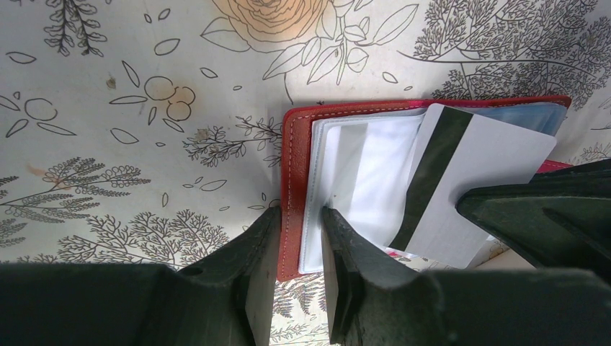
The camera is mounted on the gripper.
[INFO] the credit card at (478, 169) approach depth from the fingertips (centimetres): 1.5
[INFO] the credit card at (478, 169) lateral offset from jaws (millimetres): right: 84
